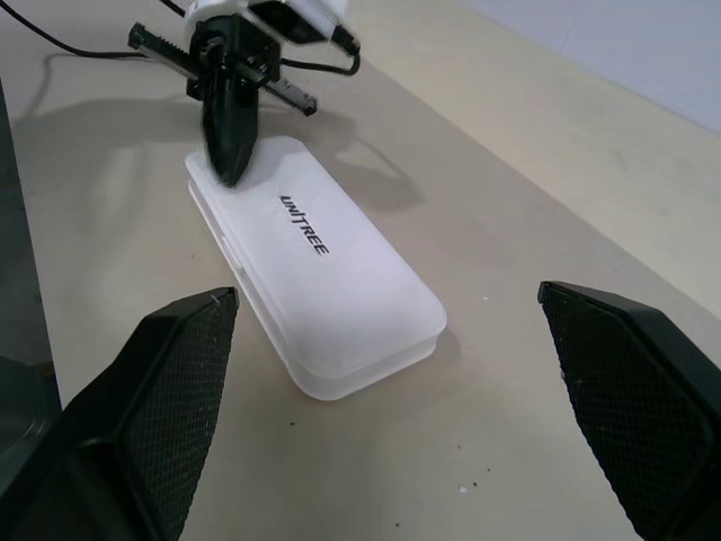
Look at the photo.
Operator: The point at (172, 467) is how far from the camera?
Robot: About 2.6 inches.
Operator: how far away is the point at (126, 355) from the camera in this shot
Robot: About 2.6 inches.
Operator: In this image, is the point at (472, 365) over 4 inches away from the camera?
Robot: Yes.
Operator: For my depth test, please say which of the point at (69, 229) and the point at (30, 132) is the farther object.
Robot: The point at (30, 132).
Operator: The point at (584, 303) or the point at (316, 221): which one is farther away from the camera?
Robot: The point at (316, 221).
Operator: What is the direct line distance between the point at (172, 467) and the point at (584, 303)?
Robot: About 3.0 inches.
